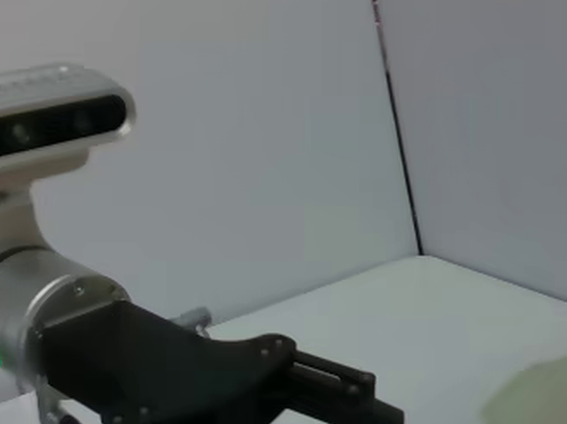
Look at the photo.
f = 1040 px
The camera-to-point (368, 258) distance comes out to 1012 mm.
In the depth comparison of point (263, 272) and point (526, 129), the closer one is point (526, 129).
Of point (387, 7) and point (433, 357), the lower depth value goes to point (433, 357).
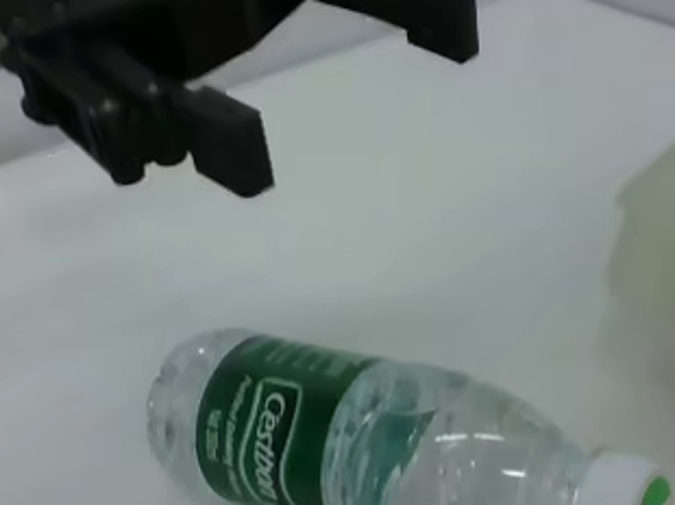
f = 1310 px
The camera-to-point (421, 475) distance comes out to 384 mm.
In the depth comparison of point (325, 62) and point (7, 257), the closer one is point (7, 257).
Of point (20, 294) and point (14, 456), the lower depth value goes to point (14, 456).
